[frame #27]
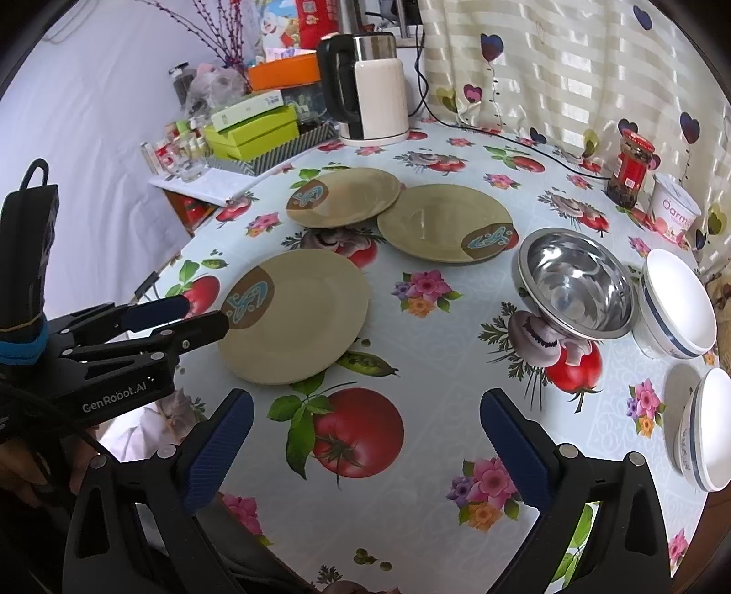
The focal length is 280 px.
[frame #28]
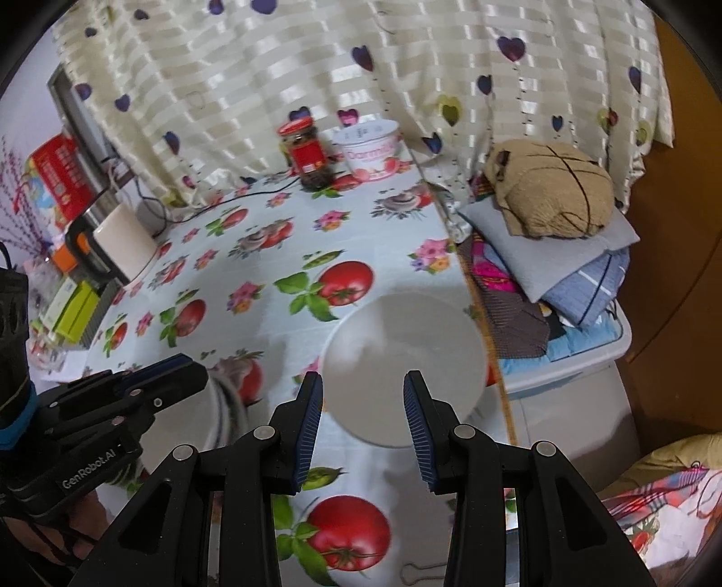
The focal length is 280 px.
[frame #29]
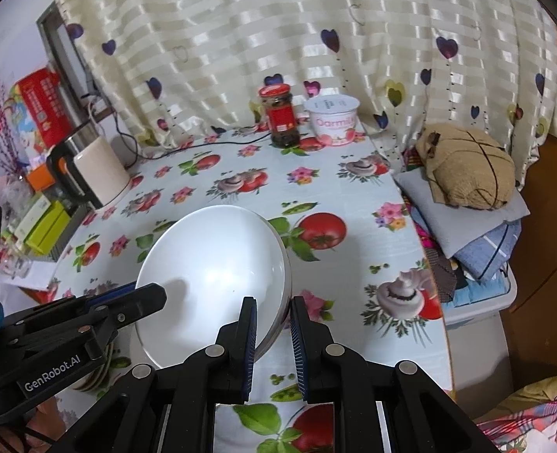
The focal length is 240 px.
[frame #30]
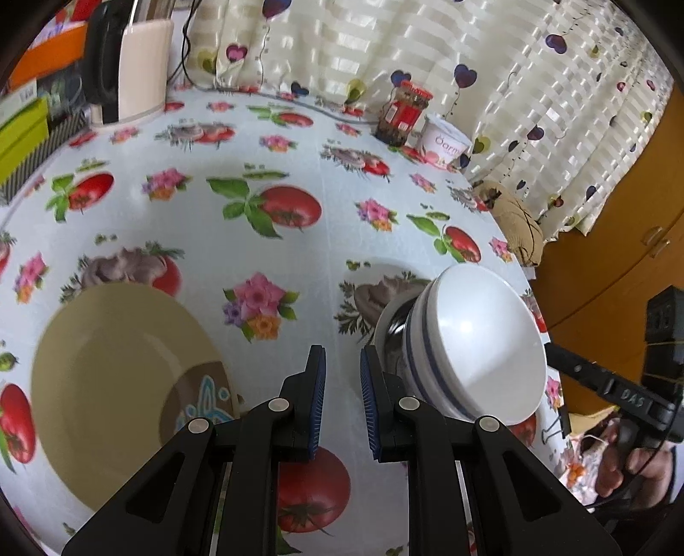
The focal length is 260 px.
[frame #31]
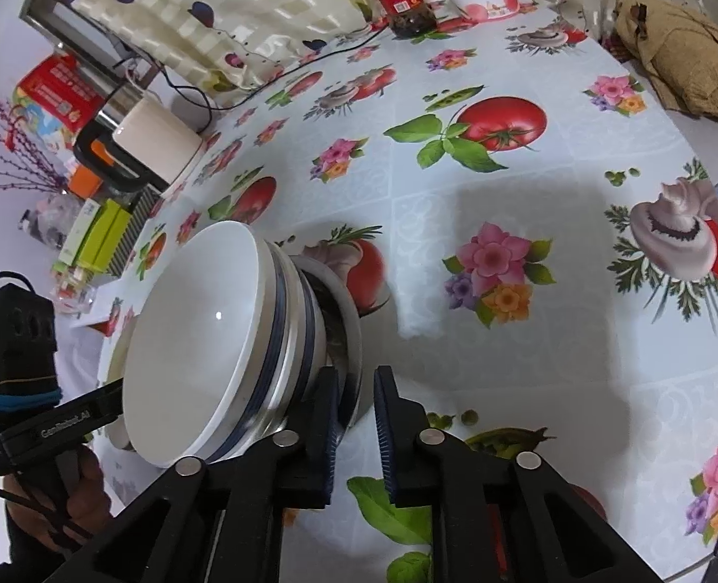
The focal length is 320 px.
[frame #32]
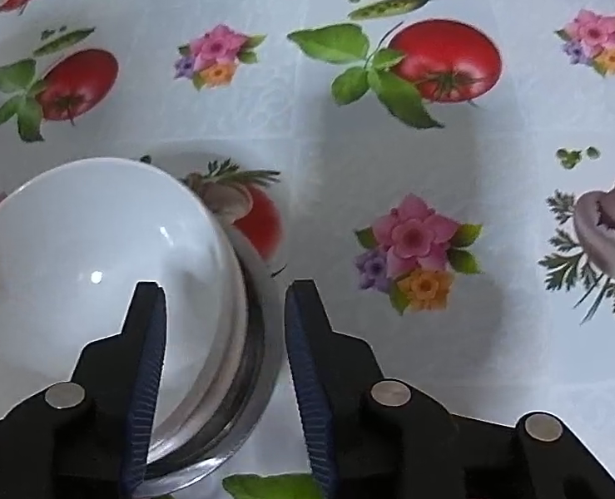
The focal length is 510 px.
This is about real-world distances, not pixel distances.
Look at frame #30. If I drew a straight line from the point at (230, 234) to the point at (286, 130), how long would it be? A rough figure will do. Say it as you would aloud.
twenty-four centimetres

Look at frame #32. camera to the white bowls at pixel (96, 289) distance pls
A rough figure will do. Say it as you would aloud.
seventeen centimetres

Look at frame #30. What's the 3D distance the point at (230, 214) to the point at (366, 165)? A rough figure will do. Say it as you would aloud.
twenty-three centimetres

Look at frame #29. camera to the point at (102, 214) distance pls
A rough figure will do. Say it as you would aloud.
fifty-two centimetres

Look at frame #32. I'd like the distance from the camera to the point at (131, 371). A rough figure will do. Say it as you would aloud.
eight centimetres

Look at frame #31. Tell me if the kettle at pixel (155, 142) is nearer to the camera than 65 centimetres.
yep

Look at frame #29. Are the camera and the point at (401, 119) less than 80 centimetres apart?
yep

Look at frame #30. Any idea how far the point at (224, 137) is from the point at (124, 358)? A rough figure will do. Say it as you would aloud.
thirty-one centimetres

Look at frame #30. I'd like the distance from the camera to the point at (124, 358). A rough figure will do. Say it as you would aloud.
twelve centimetres

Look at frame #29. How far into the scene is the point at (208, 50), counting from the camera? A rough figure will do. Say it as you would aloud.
forty-four centimetres

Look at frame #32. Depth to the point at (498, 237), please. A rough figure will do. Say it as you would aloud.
twenty-three centimetres

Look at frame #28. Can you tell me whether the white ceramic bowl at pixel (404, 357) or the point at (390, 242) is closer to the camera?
the white ceramic bowl at pixel (404, 357)

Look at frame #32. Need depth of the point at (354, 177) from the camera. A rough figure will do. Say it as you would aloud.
twenty-five centimetres

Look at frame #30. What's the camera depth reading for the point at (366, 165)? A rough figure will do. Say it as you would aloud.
thirty-seven centimetres

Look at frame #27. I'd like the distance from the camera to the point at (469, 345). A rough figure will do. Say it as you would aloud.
twenty-one centimetres

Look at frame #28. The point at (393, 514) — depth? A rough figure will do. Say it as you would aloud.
sixteen centimetres

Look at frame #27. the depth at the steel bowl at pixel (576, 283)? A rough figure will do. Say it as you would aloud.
twenty-two centimetres

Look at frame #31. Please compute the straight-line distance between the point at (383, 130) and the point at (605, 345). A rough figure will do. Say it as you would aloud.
twenty-three centimetres

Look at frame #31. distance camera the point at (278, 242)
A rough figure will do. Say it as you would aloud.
twenty-five centimetres

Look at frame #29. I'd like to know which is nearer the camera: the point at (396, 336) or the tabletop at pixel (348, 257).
the point at (396, 336)

